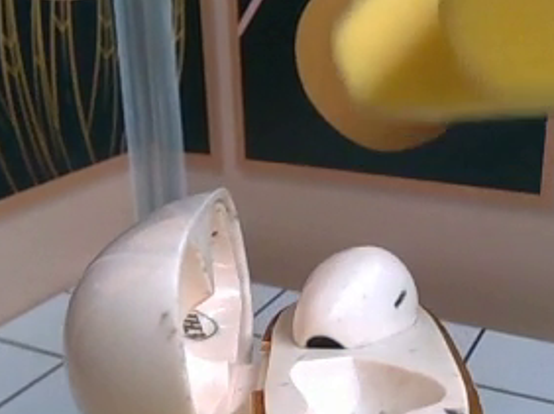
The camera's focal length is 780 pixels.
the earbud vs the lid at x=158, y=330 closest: the lid
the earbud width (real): 1.5 cm
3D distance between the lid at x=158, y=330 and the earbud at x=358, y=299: 3.2 cm
